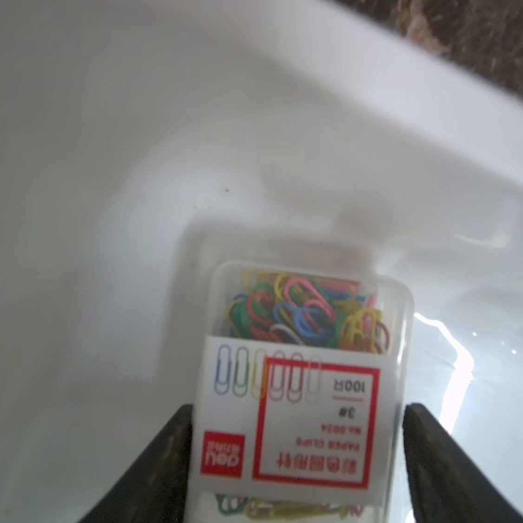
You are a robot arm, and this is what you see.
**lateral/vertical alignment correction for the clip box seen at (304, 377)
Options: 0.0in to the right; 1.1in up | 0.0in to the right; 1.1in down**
0.0in to the right; 1.1in up

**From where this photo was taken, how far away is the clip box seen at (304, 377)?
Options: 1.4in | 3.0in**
3.0in

